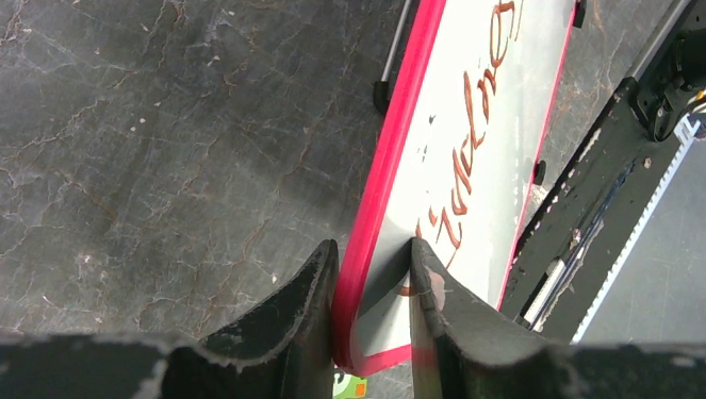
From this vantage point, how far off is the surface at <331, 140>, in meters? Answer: 0.335
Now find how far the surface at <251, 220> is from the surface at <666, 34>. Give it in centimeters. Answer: 48.6
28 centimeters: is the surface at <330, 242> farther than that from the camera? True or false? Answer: false
